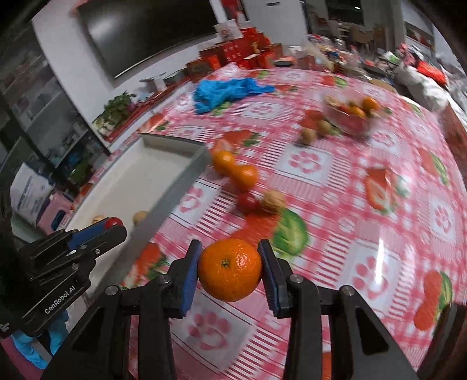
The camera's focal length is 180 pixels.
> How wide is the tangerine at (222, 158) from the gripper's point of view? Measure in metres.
My estimate is 0.031 m.
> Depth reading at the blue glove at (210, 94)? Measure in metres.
About 0.419 m.
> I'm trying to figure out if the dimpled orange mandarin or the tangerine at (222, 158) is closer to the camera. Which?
The dimpled orange mandarin, I think.
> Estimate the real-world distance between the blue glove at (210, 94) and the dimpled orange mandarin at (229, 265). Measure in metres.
They're about 0.457 m apart.
